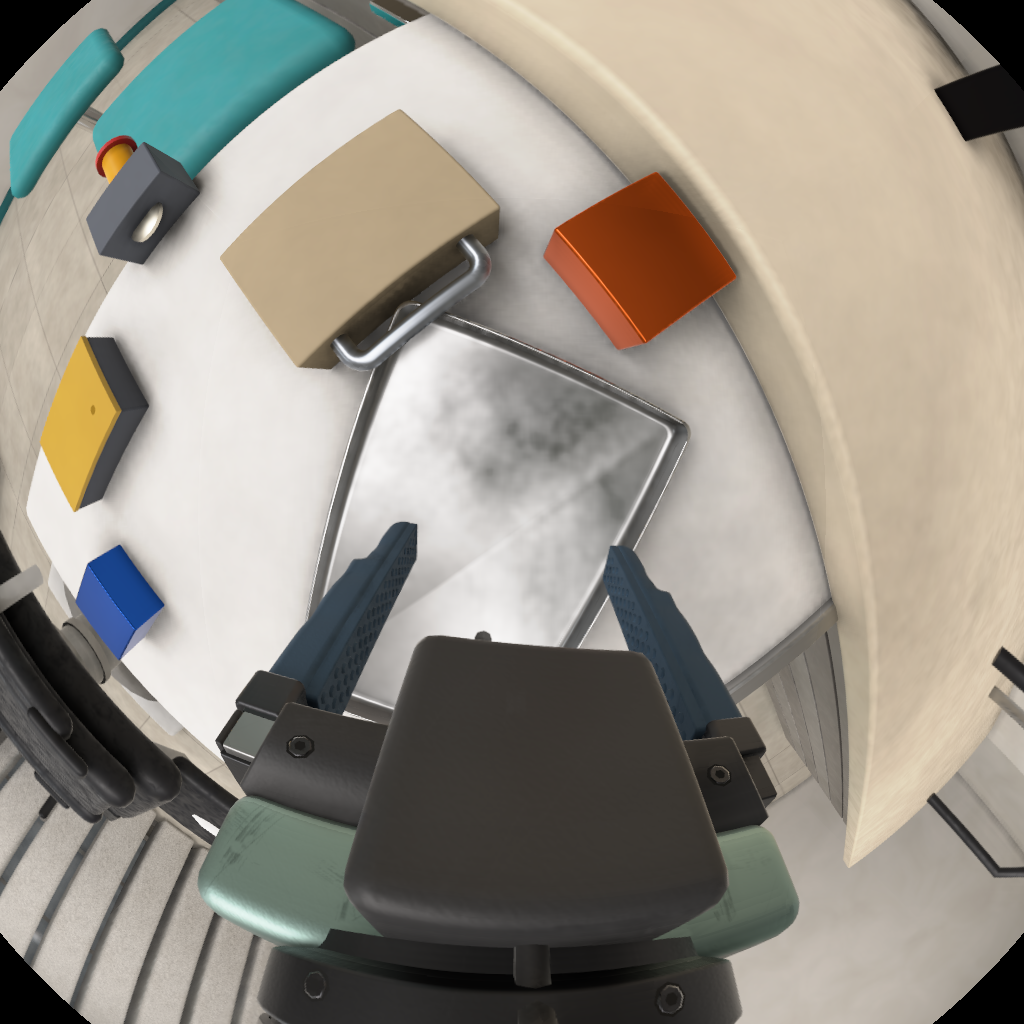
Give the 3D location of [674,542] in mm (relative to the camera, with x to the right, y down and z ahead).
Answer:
(123, 23, 284)

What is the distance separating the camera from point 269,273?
168 mm

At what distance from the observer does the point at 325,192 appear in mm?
155

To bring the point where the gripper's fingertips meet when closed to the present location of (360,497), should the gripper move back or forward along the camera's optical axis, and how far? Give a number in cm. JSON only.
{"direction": "forward", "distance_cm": 9.1}

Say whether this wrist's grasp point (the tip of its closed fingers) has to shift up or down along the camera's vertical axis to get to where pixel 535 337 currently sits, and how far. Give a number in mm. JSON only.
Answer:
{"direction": "up", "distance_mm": 127}

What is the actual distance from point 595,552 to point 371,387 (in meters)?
0.186

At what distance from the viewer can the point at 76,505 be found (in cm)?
20.4

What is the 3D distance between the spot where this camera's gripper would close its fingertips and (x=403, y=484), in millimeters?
120

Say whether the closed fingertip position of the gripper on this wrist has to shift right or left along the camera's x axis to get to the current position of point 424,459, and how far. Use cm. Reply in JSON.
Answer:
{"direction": "left", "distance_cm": 5.7}

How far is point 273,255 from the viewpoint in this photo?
0.539ft

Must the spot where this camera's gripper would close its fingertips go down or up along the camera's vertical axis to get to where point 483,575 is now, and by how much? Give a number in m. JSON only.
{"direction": "down", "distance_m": 0.028}

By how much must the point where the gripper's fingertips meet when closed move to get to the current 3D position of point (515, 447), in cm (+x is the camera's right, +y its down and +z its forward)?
(0.2, -5.8, 8.6)

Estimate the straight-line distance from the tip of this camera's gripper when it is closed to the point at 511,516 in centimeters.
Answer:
10.1

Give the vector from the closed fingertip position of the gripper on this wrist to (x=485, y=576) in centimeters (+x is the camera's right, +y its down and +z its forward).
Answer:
(-1.9, 2.9, 11.3)

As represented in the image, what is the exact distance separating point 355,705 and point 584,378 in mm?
321

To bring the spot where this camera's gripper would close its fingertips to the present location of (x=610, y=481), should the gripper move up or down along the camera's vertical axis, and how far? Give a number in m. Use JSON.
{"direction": "up", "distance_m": 0.038}

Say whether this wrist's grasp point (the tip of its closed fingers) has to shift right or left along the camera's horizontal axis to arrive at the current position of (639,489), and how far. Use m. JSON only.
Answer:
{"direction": "right", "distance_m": 0.088}

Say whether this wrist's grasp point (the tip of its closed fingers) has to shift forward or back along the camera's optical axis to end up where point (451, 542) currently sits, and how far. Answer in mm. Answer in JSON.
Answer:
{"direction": "forward", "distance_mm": 104}

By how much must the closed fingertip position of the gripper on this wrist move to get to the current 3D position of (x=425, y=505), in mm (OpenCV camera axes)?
(-58, -21, 95)

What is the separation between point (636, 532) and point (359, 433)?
19.4 centimetres
